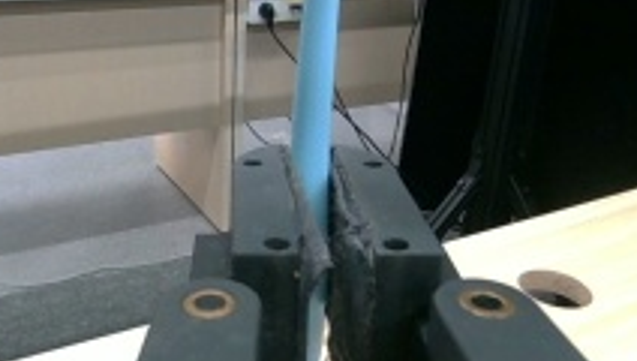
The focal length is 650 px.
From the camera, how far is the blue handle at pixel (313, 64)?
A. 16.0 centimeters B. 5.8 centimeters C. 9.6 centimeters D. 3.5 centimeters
C
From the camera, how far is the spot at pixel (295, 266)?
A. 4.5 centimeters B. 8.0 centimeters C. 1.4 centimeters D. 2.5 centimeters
B
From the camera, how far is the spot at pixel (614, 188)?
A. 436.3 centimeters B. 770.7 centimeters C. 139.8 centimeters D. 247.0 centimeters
C
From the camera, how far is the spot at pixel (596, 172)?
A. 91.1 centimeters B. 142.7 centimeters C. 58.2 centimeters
B
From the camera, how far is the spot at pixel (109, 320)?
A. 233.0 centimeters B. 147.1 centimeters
B
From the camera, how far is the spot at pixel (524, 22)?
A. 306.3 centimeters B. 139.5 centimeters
B
